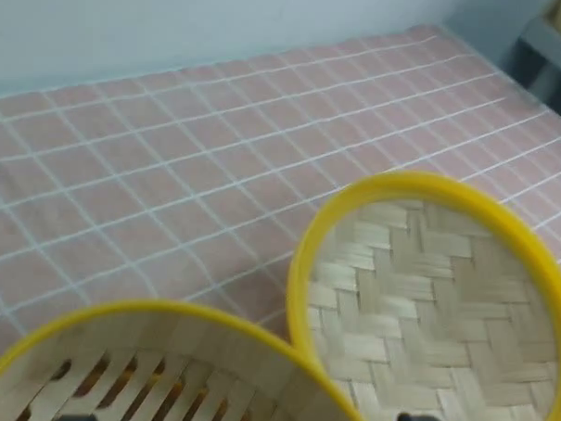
The spot at (209,185) has a depth from the camera of 0.61 meters.
The spot at (546,21) has a depth from the camera of 1.15 meters.
The spot at (477,396) has a depth from the camera of 0.55 meters.
